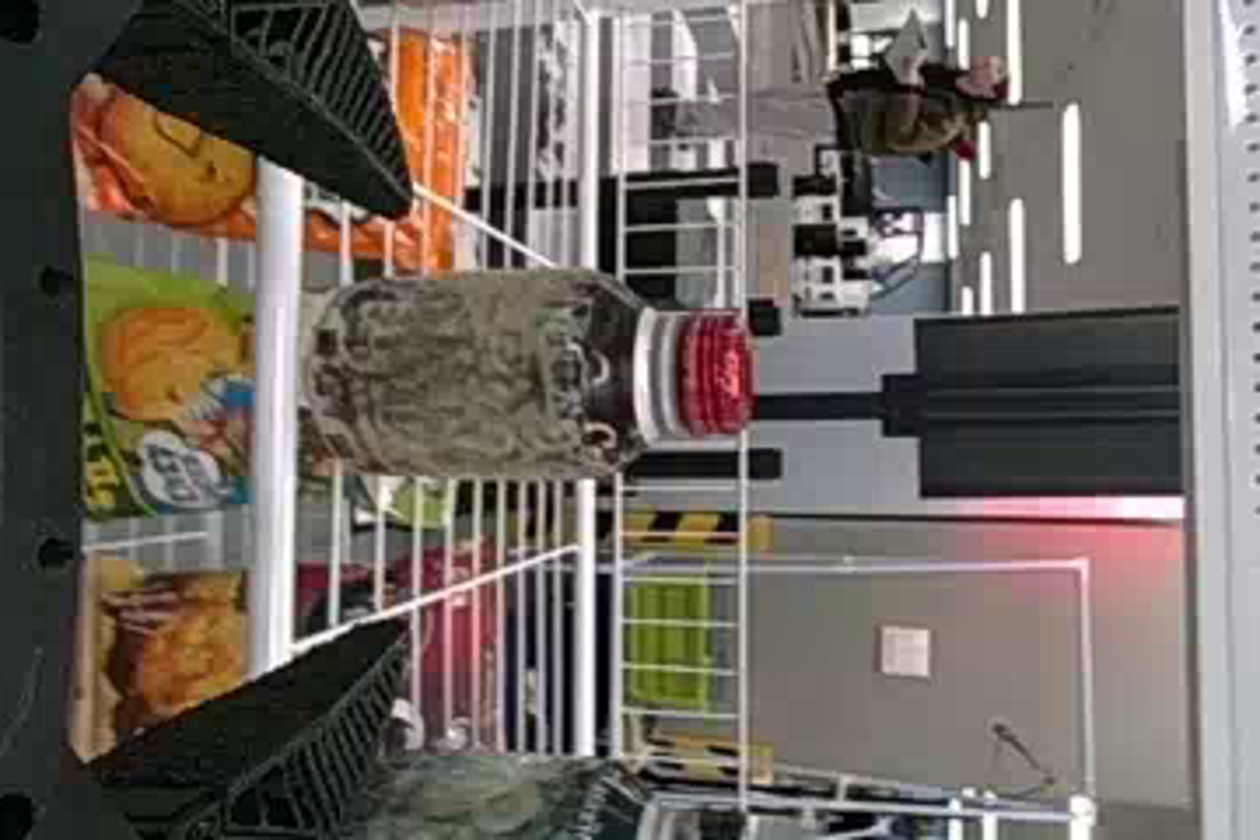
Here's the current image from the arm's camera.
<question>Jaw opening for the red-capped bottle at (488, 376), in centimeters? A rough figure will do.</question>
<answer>6 cm</answer>
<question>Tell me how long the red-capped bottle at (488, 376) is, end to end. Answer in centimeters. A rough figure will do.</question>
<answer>13 cm</answer>
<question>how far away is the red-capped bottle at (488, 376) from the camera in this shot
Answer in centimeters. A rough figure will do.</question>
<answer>21 cm</answer>
